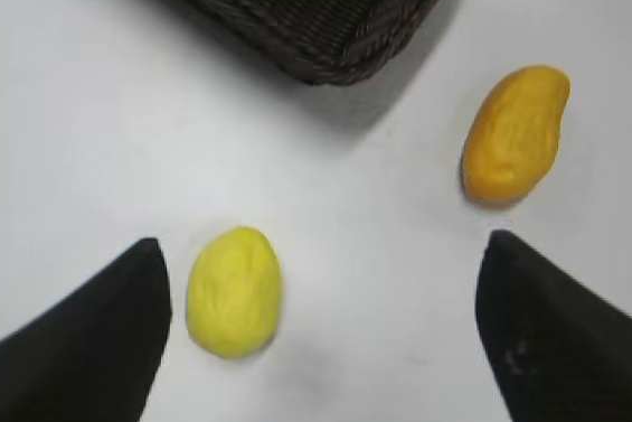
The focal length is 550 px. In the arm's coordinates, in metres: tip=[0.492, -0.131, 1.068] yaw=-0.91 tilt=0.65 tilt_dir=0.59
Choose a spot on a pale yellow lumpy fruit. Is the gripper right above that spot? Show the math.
Pale yellow lumpy fruit: pixel (235, 279)
Going straight down, the gripper lands at: (299, 288)
Error right in the picture: about -0.041 m
Error up in the picture: about 0.005 m
Picture right, in the arm's axes = (cos(yaw), sin(yaw)) = (cos(-0.91), sin(-0.91)) = (0.614, -0.790)
Picture up, in the arm's axes = (-sin(yaw), cos(yaw)) = (0.790, 0.614)
Move = error right * picture right + error up * picture up = -0.041 * (0.614, -0.790) + 0.005 * (0.790, 0.614) = (-0.021, 0.035) m
New position = tip + move = (0.492, -0.131) + (-0.021, 0.035) = (0.471, -0.096) m
Distance to move = sqrt((-0.021)^2 + 0.035^2) = 0.041 m
Lined up (within 0.02 m)? 0.041 >= 0.02, so no
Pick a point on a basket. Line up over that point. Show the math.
Basket: pixel (342, 16)
Going straight down, the gripper lands at: (299, 288)
Error right in the picture: about 0.033 m
Error up in the picture: about 0.210 m
Picture right, in the arm's axes = (cos(yaw), sin(yaw)) = (cos(-0.91), sin(-0.91)) = (0.614, -0.790)
Picture up, in the arm's axes = (-sin(yaw), cos(yaw)) = (0.790, 0.614)
Move = error right * picture right + error up * picture up = 0.033 * (0.614, -0.790) + 0.210 * (0.790, 0.614) = (0.186, 0.103) m
New position = tip + move = (0.492, -0.131) + (0.186, 0.103) = (0.678, -0.028) m
Distance to move = sqrt(0.186^2 + 0.103^2) = 0.213 m
Lined up to begin with (within 0.02 m)? 0.213 >= 0.02, so no
